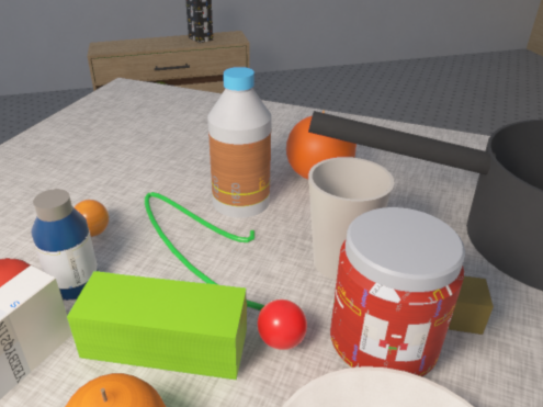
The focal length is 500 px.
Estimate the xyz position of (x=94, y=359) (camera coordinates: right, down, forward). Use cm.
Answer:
(-14.2, 12.5, 39.2)

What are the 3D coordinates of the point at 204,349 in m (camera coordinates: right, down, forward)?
(-0.050, 0.107, 0.368)

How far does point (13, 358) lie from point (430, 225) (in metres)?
0.321

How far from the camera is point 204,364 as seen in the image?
378 mm

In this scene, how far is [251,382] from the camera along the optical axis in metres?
0.383

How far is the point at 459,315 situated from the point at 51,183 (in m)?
0.478

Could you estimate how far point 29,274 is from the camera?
1.236 ft

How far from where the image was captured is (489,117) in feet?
8.763

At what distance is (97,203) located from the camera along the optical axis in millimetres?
509

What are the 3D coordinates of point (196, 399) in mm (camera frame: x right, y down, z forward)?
(-56, 145, 368)

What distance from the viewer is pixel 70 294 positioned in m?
0.442

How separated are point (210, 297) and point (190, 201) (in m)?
0.212

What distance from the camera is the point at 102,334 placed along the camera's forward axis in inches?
14.69

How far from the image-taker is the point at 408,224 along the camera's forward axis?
372mm

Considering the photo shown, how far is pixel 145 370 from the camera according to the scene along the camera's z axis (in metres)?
0.388

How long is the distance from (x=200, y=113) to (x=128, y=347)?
0.475 m
